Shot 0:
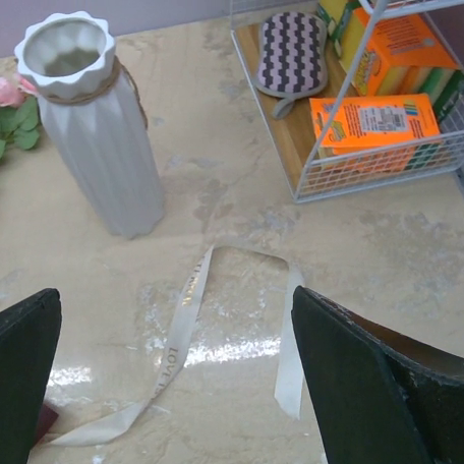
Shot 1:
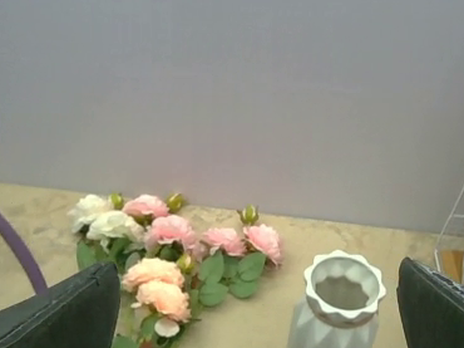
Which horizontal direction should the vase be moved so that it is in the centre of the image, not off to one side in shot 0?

right

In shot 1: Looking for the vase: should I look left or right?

right

